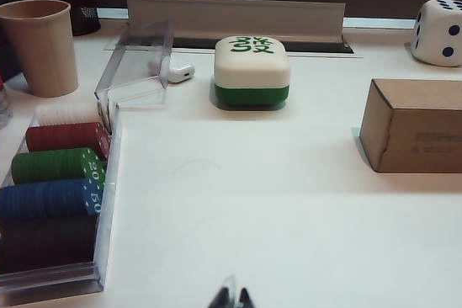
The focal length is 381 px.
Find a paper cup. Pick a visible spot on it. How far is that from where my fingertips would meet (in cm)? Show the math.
Where the fingertips would meet: pixel (232, 303), depth: about 9.5 cm
Paper cup: pixel (38, 43), depth: about 40.8 cm
Forward = object depth - fingertip depth = 40.8 - 9.5 = 31.3 cm
Right of the fingertips: about -23.7 cm
Down from the fingertips: about -15.1 cm
Distance = sqrt(forward^2 + right^2 + down^2) = sqrt(31.3^2 + (-23.7)^2 + (-15.1)^2) = 42.1 cm
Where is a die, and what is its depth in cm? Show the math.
Pixel: (447, 30)
Edges: (441, 66), (452, 0)
Apparent span = sqrt((452 - 441)^2 + (66 - 0)^2) = 67 px
Actual span: about 10.1 cm
Distance = focal length * actual span / apparent span = 381 * 10.1 / 67 = 57.4 cm
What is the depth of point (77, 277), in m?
0.23
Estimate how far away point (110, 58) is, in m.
0.53
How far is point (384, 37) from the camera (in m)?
0.70
